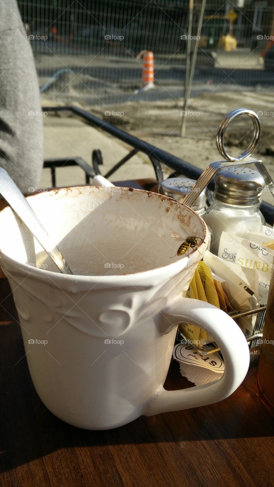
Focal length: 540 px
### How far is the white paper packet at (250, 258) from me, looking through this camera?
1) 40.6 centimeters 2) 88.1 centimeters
1) 40.6 centimeters

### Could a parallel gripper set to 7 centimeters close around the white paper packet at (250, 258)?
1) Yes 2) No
1) Yes

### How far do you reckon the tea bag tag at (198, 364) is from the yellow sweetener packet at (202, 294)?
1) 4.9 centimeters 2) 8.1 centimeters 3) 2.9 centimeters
1) 4.9 centimeters

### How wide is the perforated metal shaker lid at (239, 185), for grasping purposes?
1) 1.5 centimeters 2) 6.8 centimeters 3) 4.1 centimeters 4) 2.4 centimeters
3) 4.1 centimeters

